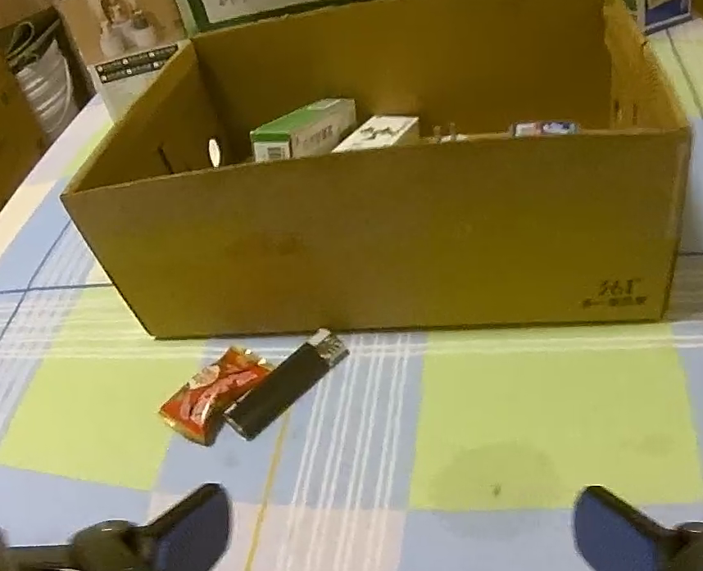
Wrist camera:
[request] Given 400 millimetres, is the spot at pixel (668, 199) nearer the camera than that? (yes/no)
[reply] yes
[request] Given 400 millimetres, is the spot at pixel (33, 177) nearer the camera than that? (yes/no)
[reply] no
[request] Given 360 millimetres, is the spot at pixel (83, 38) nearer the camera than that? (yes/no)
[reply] no
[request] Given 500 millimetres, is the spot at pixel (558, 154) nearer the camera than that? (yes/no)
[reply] yes
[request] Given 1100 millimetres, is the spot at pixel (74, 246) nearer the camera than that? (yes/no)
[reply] yes
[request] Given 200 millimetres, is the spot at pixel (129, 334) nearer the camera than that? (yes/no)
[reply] no
